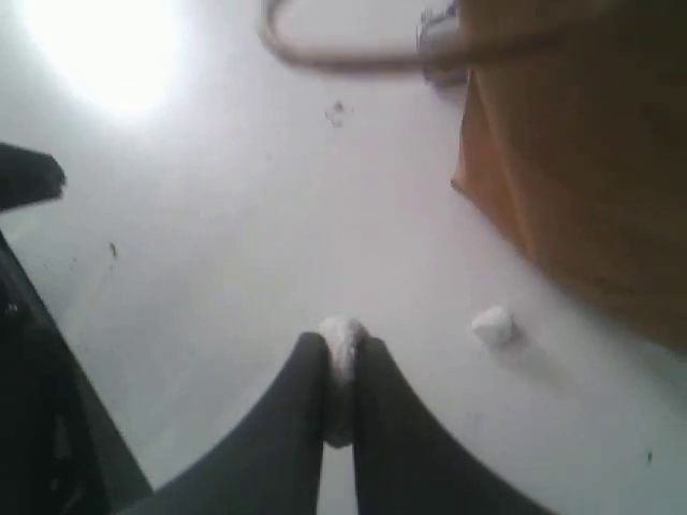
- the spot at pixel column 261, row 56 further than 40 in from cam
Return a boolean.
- false
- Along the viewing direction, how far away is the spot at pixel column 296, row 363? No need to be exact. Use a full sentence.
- The estimated depth of the spot at pixel column 296, row 363 from the camera is 10 cm.
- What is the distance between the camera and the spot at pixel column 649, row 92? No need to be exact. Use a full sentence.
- Relative to the camera, the spot at pixel column 649, row 92 sits at a depth of 18 cm.
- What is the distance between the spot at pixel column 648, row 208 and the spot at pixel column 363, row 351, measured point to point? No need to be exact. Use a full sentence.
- Between the spot at pixel column 648, row 208 and the spot at pixel column 363, row 351, the distance is 17 cm.
